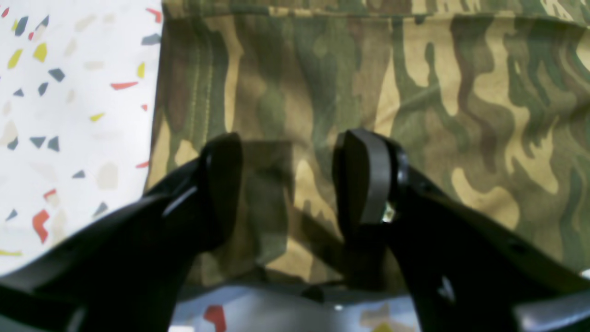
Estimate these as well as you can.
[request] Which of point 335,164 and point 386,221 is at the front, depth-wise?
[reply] Point 386,221.
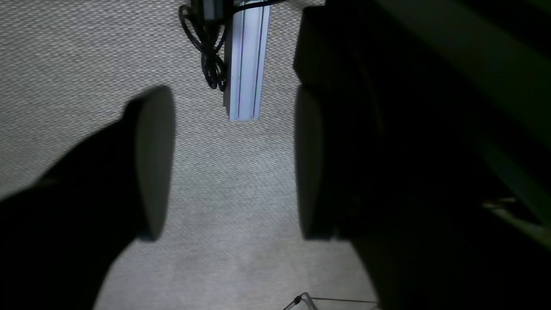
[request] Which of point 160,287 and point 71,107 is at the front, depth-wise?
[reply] Point 71,107.
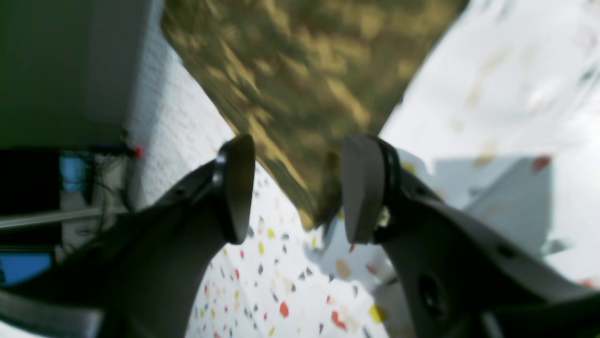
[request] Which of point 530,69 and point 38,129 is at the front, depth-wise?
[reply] Point 530,69.
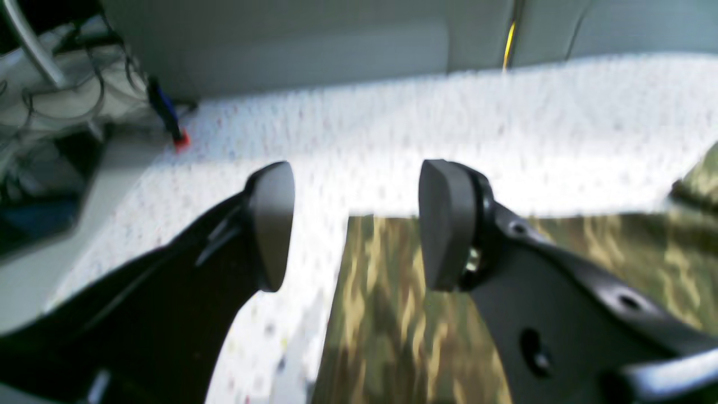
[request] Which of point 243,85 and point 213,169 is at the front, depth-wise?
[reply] Point 213,169.
